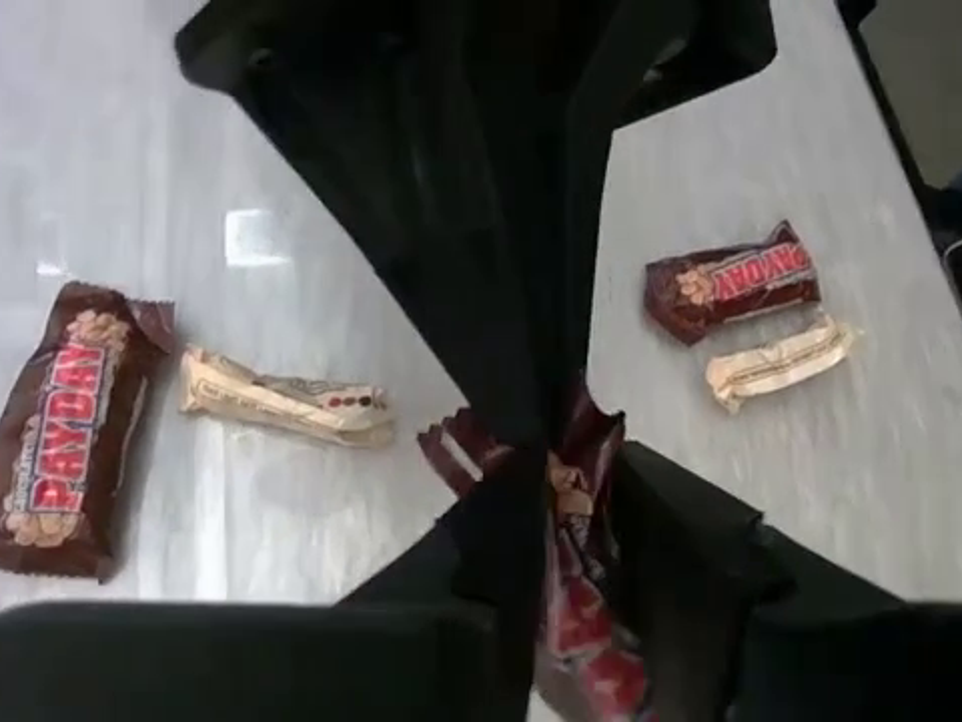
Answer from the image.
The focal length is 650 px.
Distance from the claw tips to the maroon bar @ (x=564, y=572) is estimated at 0.02 m.
